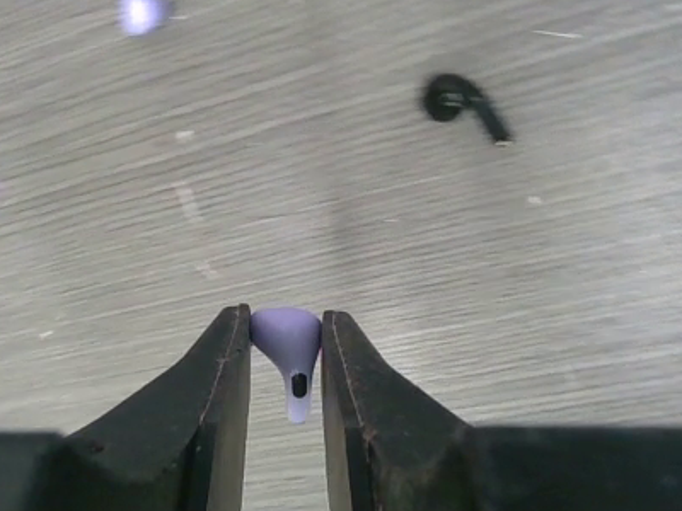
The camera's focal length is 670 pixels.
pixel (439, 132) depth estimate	22.7 cm
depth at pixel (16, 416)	27.9 cm
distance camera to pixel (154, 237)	25.1 cm
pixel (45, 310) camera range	26.6 cm
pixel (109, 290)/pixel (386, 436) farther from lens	pixel (109, 290)
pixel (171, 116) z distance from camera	24.1 cm
